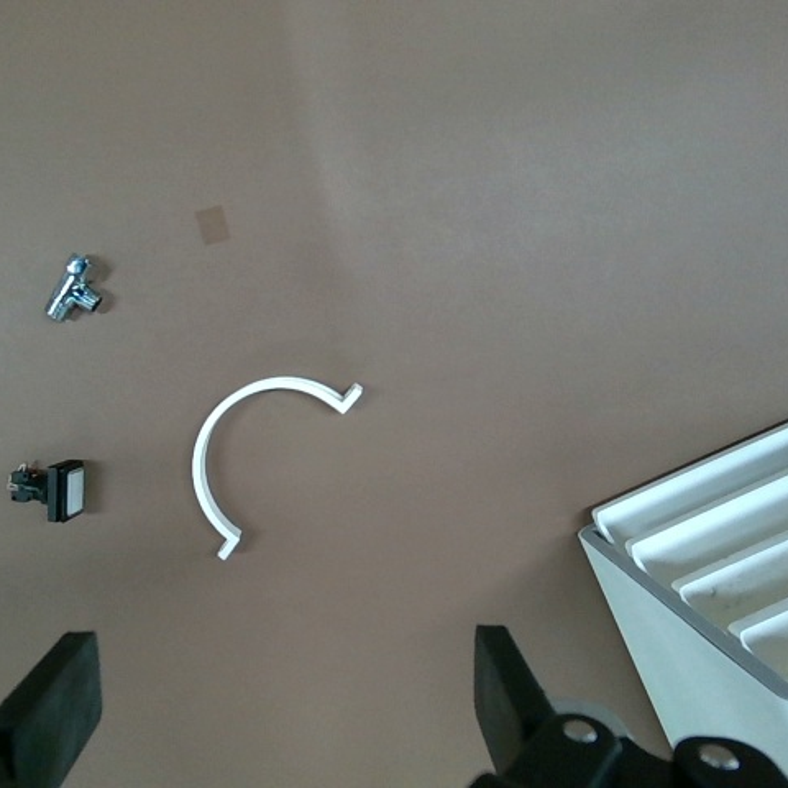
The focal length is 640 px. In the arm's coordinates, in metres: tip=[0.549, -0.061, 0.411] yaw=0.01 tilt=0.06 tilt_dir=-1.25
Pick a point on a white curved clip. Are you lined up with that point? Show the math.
White curved clip: pixel (289, 384)
Spot straight below the gripper: (310, 403)
Offset right in the image: about -0.018 m
Offset up in the image: about 0.018 m
Image right, in the arm's axes = (cos(yaw), sin(yaw)) = (cos(0.01), sin(0.01)) = (1.000, 0.010)
Image up, in the arm's axes = (-sin(yaw), cos(yaw)) = (-0.010, 1.000)
Move = offset right * image right + offset up * image up = -0.018 * (1.000, 0.010) + 0.018 * (-0.010, 1.000) = (-0.018, 0.018) m
New position = tip + move = (0.549, -0.061) + (-0.018, 0.018) = (0.531, -0.043) m
Distance to move = sqrt((-0.018)^2 + 0.018^2) = 0.025 m
Lined up (within 0.02 m)? 0.025 >= 0.02, so no
